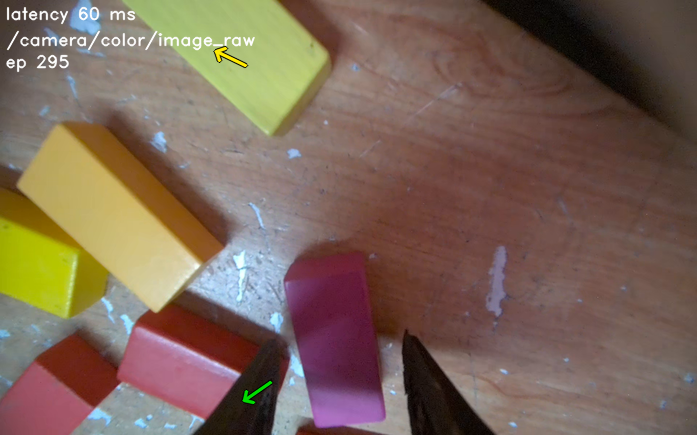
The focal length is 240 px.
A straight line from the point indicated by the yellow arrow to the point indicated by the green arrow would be 9.0 centimetres long.
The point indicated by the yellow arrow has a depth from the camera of 6.9 centimetres.
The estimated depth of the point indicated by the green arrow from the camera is 6.6 centimetres.
